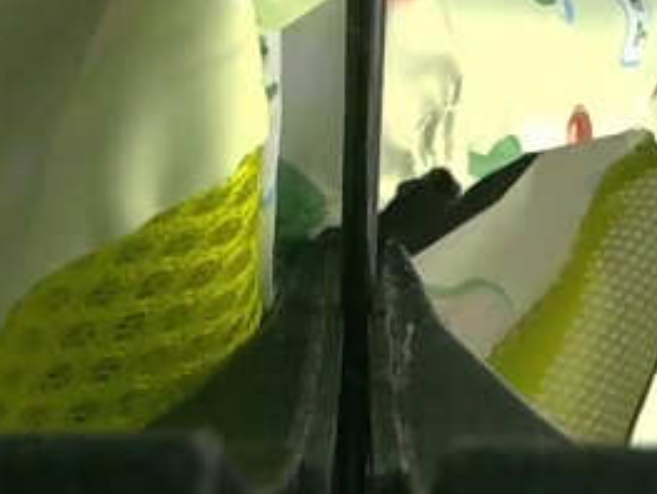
Could you work out the distance between the thin black pole at (360, 116) and the point at (620, 238)? Answer in a sentence.
The actual distance between the thin black pole at (360, 116) and the point at (620, 238) is close to 7.8 inches.
Is the point at (96, 96) less than 6 inches away from where the picture was taken? Answer yes or no.
yes
am i right that the thin black pole at (360, 116) is further from camera than the point at (620, 238)
Answer yes or no.
no
How far from the camera would you say the point at (106, 375) is? Answer in a sentence.
Relative to the camera, the point at (106, 375) sits at a depth of 4.0 inches.
